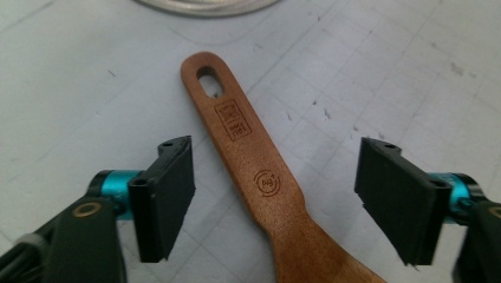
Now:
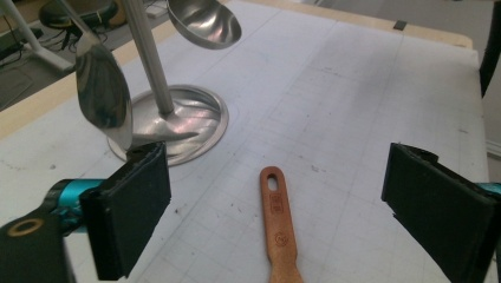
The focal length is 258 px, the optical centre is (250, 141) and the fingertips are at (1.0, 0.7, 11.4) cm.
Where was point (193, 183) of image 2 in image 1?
[247, 53]
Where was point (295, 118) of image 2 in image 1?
out of view
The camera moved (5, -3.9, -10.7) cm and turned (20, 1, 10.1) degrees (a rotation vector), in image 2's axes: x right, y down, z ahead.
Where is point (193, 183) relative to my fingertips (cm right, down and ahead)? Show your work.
In image 1: (247, 53)
Lens distortion: small
Without the rotation = (247, 53) rotated by (-20, -1, -10.1) degrees = (236, 148)
Parallax in x = 236 - 193 = 43 px
Pixels from centre = 236 - 250 = -14 px
Depth = (focal length * move right - pixels from centre * move ahead) / parallax = (258 * 5 - (-14) * (-10.7)) / 43 = (1290 - 149.8) / 43 = 1140.2 / 43 = 26.5 cm
Right of the camera = (x - centre x) * depth / focal length = (193 - 250) * 26.5 / 258 = -5.9 cm
Down from the camera = (y - centre y) * depth / focal length = (183 - 141) * 26.5 / 258 = 4.3 cm
Offset = (right, down, depth) - fingertips = (-5.9, 4.3, 26.5) - (1.0, 0.7, 11.4) = (-6.9, 3.6, 15.1) cm
Between the fingers? no
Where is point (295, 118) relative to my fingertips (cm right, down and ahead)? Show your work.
In image 1: out of view, so can't triangulate
Depth: about 32.7 cm
Right of the camera = (x - centre x) * depth / focal length = (295 - 250) * 32.7 / 258 = 5.7 cm
Down from the camera = (y - centre y) * depth / focal length = (118 - 141) * 32.7 / 258 = -2.9 cm
Offset = (right, down, depth) - fingertips = (5.7, -2.9, 32.7) - (1.0, 0.7, 11.4) = (4.7, -3.6, 21.3) cm
Between the fingers? no
